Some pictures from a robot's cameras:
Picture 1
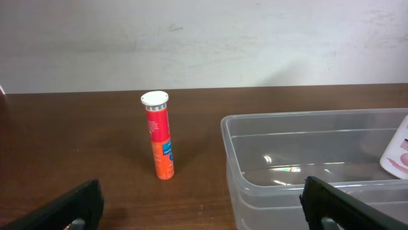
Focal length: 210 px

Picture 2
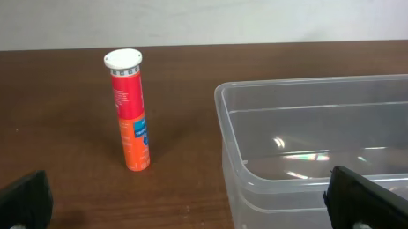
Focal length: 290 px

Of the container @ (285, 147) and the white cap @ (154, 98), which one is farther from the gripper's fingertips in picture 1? the container
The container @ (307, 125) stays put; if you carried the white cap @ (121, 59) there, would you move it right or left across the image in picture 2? right
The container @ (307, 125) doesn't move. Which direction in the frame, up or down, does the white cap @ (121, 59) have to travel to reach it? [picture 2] down
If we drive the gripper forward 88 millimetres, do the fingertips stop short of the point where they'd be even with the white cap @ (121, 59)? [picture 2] yes
